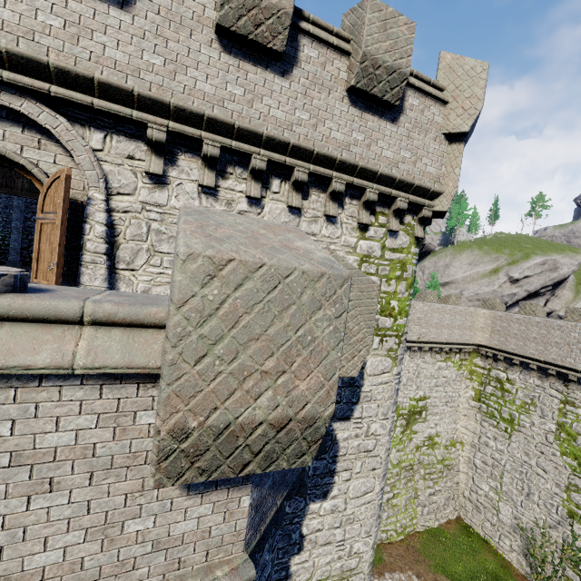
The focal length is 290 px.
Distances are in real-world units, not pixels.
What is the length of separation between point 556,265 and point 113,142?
69585 millimetres

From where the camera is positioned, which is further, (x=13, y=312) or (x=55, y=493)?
(x=55, y=493)

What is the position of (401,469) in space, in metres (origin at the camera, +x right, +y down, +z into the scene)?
(7.64, 12.32, 19.97)

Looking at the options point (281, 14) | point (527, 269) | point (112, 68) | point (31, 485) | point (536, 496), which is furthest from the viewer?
point (527, 269)

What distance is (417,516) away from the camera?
797 inches

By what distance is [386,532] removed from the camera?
1897 centimetres

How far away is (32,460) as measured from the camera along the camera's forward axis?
218cm

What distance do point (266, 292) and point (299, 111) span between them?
5.84 meters

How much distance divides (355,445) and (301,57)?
9780 mm

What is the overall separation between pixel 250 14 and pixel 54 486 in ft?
24.6

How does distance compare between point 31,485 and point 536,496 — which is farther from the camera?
point 536,496

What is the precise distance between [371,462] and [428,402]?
1481cm

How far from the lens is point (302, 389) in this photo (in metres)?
2.28

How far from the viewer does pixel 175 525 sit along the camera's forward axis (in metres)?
2.68

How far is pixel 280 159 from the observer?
638 centimetres

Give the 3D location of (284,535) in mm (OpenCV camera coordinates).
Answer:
(-155, 6415, 7617)

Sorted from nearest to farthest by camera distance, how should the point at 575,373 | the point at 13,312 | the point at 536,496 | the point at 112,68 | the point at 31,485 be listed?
the point at 13,312 → the point at 31,485 → the point at 112,68 → the point at 575,373 → the point at 536,496

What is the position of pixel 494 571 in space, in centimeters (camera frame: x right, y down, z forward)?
(1241, 1711, 1769)

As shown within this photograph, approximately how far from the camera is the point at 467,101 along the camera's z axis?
7.74 m

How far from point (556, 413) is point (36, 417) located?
963 inches

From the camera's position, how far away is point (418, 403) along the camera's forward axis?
20.6 m

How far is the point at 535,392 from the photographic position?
18.6 m

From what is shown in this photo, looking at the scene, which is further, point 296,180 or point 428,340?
point 428,340
